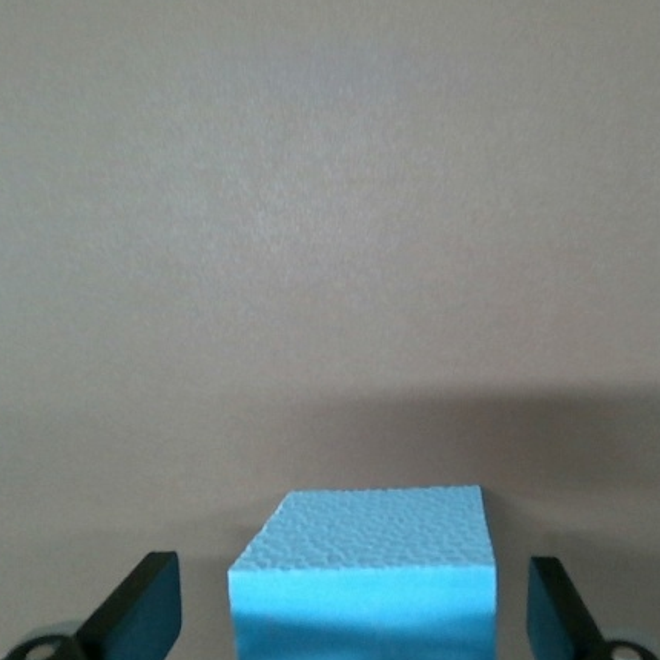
Please report the distance between the lens and the blue block at (366, 588). [m] Format: JSON
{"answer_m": 0.126}

